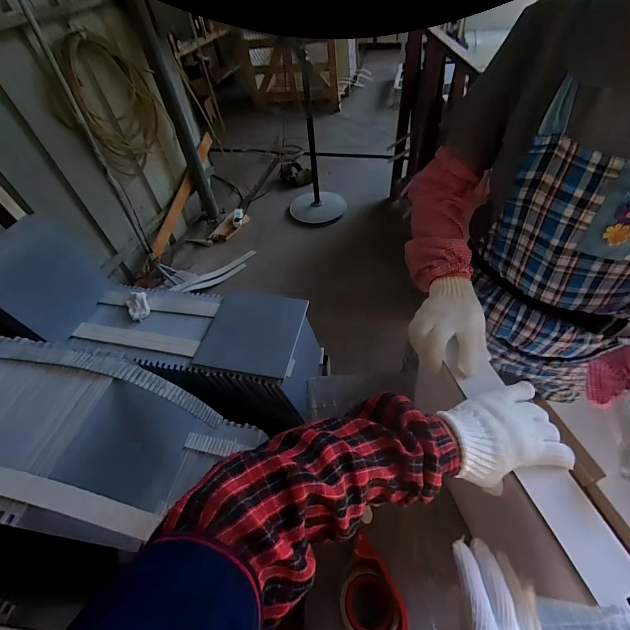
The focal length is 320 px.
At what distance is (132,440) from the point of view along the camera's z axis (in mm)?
675

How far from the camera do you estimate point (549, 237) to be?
44.7 cm

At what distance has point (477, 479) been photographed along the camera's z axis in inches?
13.00

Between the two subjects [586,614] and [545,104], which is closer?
[545,104]

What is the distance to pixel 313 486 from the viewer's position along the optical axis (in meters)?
0.233

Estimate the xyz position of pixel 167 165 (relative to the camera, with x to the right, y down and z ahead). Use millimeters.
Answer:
(-831, -844, 1829)

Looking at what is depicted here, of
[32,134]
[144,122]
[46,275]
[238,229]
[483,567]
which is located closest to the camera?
[483,567]

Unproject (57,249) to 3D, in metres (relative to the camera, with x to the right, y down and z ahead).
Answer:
(-0.939, -0.238, 1.184)

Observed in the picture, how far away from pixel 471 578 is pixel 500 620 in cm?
3.4

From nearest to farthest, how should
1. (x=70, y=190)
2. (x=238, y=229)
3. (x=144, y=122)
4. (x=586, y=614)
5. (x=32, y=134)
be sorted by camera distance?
(x=586, y=614) → (x=32, y=134) → (x=70, y=190) → (x=144, y=122) → (x=238, y=229)

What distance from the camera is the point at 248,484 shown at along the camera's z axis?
228 millimetres

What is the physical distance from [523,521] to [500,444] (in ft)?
0.322

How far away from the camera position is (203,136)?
2.013 meters

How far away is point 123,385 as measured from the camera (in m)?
0.677

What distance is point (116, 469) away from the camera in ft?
2.116

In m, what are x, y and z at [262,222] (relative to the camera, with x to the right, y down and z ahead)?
(-0.351, -0.620, 2.172)

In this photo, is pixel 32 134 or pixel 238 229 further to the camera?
pixel 238 229

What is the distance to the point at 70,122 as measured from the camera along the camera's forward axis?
1.304 m

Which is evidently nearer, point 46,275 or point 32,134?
point 46,275

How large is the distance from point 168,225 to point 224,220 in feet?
1.202

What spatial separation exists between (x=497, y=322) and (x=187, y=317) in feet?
3.181

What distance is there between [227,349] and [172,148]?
140.0cm

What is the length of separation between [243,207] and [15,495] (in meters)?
2.006
